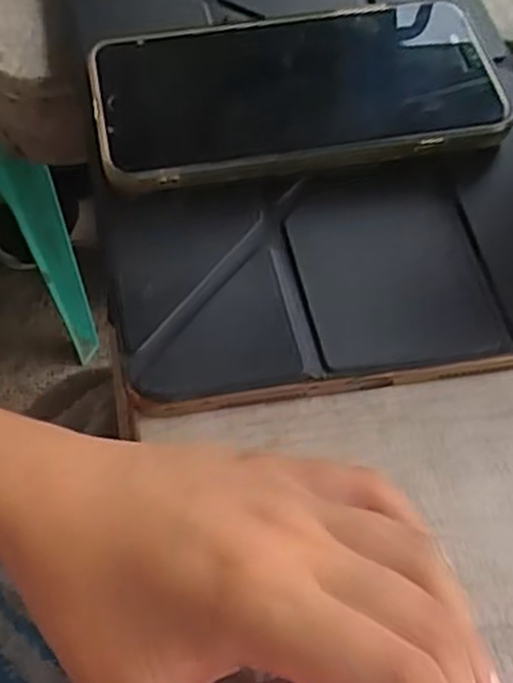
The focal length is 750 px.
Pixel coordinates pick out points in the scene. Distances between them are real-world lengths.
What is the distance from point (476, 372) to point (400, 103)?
11.2 centimetres

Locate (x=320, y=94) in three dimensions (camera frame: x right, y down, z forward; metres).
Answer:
(0.023, -0.095, 0.315)

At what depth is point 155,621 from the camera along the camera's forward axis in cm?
18.2

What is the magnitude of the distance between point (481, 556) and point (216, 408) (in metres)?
0.097

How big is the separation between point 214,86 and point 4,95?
0.106m

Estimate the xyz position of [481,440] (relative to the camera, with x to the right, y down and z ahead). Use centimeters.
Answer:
(7.5, 3.6, 26.8)

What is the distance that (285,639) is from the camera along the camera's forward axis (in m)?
0.173

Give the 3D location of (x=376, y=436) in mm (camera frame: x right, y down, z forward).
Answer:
(40, 34, 263)

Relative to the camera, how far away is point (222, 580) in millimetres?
181

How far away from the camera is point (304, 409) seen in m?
0.266

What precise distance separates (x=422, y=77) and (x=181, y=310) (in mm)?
144

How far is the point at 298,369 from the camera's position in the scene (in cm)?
25.7

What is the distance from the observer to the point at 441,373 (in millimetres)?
274

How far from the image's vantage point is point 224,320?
271mm

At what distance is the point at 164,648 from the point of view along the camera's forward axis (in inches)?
7.13

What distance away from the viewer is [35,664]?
272 mm
